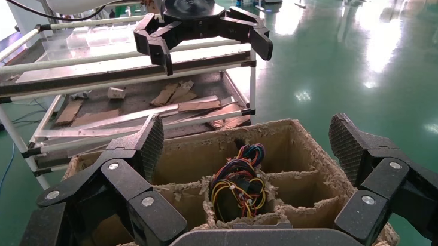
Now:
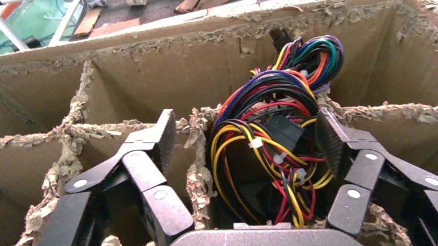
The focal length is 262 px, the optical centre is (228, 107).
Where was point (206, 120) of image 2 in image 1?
[209, 181]
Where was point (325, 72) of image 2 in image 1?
[257, 159]
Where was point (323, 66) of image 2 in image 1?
[257, 157]
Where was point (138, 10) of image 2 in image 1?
[117, 102]
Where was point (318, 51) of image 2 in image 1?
[255, 150]
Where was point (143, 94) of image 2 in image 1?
[166, 172]
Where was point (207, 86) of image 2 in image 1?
[202, 167]
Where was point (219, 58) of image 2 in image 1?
[209, 152]
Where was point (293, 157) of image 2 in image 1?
[246, 194]
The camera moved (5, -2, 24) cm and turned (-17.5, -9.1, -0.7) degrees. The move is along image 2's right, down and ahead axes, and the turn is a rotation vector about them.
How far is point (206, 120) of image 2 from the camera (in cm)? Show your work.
Same point in image 1: (209, 181)
Lens distortion: small
Corrected for the turn = (209, 181) rotated by (17.5, 9.1, 0.7) degrees = (251, 99)
Disparity in x = 251 − 206 = 45 px
Pixels from centre = 251 − 228 = 23 px
Depth = (focal length × move right − pixels from centre × move ahead) / disparity = (262 × 5 − 23 × 24) / 45 = (1310 − 552) / 45 = 758 / 45 = 16.8 cm
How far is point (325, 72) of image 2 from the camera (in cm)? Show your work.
Same point in image 1: (257, 159)
Lens distortion: small
Corrected for the turn = (257, 159) rotated by (17.5, 9.1, 0.7) degrees = (300, 79)
Disparity in x = 300 − 325 = -25 px
Pixels from centre = 300 − 228 = 72 px
Depth = (focal length × move right − pixels from centre × move ahead) / disparity = (262 × 5 − 72 × 24) / (-25) = (1310 − 1728) / (-25) = -418 / (-25) = 16.7 cm
